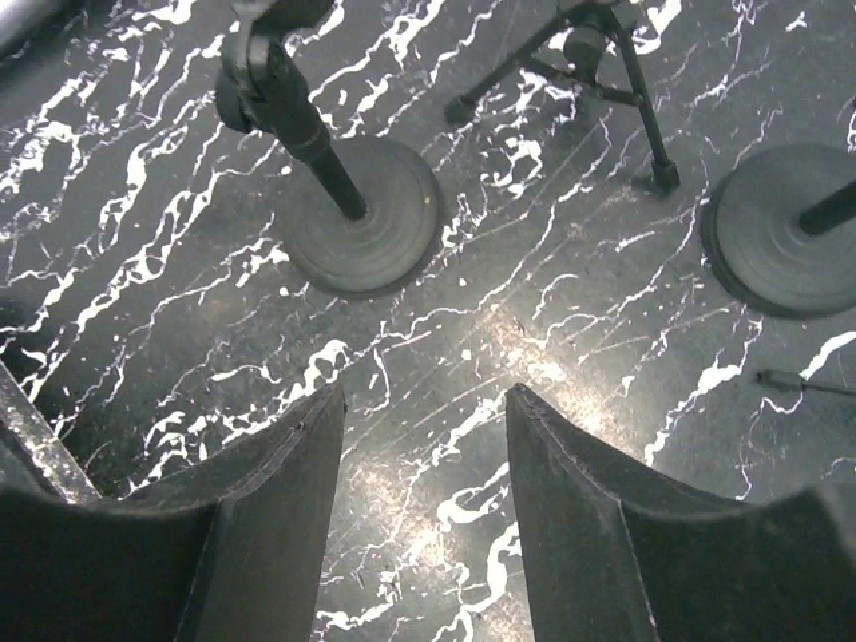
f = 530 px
**Question:** Tell me which way, left or right, the TCP should go for the tripod stand at column 598, row 20. Reply in plain English.
**Answer:** From the hand's current position, the tripod stand at column 598, row 20 is to the right.

**Question:** From where this photo was taken, how far away is the tripod stand at column 598, row 20? Roughly is fine. Reply in plain English.
**Answer:** Measured from the camera, the tripod stand at column 598, row 20 is 271 mm away.

